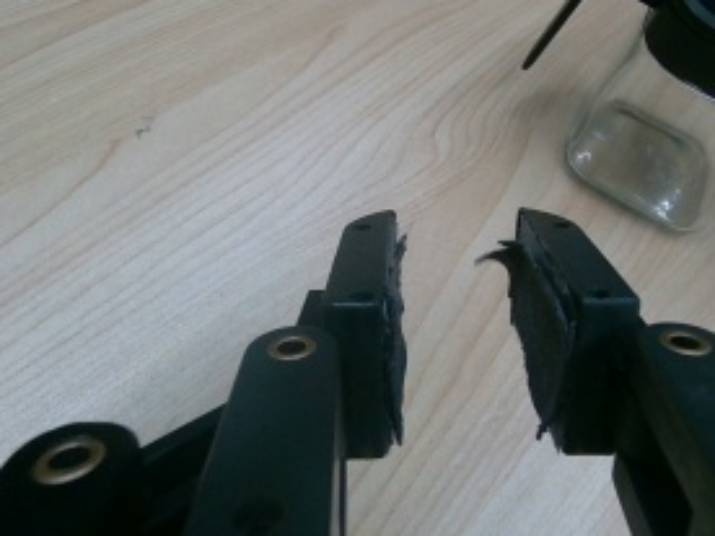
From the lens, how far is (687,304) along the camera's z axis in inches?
8.60

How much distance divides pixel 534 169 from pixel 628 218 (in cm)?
4.6

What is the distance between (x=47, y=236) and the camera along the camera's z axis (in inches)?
7.68

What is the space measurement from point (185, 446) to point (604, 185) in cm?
21.8

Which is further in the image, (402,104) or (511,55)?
(511,55)

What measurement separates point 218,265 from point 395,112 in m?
0.103

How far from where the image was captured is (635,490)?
0.069 m

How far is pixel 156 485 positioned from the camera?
6.7 centimetres

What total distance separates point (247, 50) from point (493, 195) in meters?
0.123

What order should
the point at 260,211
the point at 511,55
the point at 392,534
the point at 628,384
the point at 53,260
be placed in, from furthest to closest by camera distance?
1. the point at 511,55
2. the point at 260,211
3. the point at 53,260
4. the point at 392,534
5. the point at 628,384

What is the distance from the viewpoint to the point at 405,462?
6.92 inches

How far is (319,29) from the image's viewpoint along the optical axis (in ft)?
0.855

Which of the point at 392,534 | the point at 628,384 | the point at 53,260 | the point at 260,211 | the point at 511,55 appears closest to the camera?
the point at 628,384

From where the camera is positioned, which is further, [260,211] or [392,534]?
[260,211]

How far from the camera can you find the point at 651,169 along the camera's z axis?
0.219 m

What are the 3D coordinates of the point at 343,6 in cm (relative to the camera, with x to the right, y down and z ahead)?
(-0.6, -12.5, 27.0)

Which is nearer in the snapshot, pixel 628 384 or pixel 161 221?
pixel 628 384

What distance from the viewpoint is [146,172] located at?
21.2 cm

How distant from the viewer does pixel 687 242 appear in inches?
9.20

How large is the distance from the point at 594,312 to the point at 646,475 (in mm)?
22

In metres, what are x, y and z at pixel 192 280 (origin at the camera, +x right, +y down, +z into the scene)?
(-0.054, 0.004, 0.195)

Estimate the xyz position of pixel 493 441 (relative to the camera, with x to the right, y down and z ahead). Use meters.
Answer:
(0.045, 0.058, 0.182)
